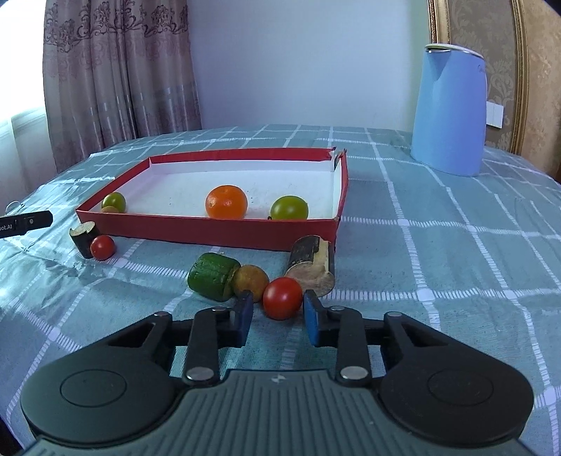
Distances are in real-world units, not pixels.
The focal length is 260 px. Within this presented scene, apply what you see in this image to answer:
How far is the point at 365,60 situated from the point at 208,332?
1.15m

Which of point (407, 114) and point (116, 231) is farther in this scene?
point (407, 114)

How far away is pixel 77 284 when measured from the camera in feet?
0.63

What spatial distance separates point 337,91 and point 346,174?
92.3 cm

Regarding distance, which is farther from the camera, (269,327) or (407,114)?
(407,114)

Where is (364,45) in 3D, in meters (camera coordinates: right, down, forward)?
(0.356, -0.772, 0.829)

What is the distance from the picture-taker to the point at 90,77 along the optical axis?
2.445 ft

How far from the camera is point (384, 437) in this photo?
0.04 meters

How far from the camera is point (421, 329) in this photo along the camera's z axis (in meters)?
0.07

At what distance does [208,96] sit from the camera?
129.2 centimetres

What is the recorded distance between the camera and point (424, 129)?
15.42 inches

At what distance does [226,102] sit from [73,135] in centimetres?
80.4

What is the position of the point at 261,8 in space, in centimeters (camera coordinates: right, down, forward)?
(-7.3, -106.4, 89.6)

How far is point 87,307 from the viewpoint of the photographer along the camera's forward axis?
6.68 inches

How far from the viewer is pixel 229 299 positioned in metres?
0.18

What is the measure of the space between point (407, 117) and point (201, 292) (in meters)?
1.08

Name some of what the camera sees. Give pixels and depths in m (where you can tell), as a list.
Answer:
- blue kettle (451, 112): 0.332 m
- red tomato (282, 298): 0.157 m
- dark stub (84, 239): 0.223 m
- red box (210, 230): 0.227 m
- small tan fruit (109, 209)
- yellow-brown fruit (251, 281): 0.172 m
